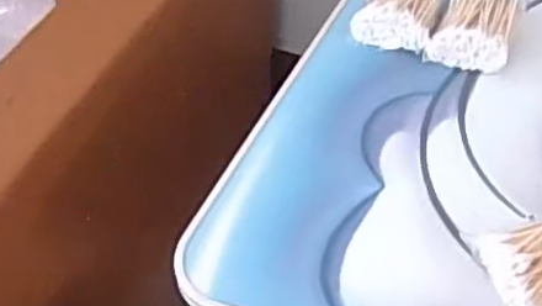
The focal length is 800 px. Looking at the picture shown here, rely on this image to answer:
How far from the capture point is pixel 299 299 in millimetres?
492

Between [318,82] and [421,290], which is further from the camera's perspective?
[318,82]

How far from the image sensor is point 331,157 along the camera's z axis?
56.3cm

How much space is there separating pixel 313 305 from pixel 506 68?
251mm

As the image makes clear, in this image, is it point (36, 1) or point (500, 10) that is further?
point (36, 1)

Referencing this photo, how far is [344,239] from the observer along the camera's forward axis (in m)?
0.515

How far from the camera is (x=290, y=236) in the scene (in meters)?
0.520

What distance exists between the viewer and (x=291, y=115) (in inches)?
23.42

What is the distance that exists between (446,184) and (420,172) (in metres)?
0.020

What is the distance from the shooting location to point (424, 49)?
23.87 inches

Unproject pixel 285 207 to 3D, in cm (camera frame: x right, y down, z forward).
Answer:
(0.9, 3.6, 53.6)

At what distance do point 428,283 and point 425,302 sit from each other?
1.4 cm

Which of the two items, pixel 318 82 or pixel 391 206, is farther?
pixel 318 82

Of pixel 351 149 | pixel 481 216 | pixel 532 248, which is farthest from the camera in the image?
pixel 351 149

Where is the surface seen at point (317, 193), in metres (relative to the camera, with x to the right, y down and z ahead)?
(0.031, 0.027, 0.541)

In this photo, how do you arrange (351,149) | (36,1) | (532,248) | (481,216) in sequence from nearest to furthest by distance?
1. (532,248)
2. (481,216)
3. (351,149)
4. (36,1)

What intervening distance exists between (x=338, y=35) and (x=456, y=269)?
0.771 feet

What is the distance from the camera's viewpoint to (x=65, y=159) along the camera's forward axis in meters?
0.686

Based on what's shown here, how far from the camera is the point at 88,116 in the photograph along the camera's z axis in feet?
2.296

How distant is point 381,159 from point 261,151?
0.085 metres

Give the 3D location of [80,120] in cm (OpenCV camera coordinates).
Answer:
(-15.8, -2.7, 68.9)

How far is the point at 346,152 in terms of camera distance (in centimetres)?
56.5
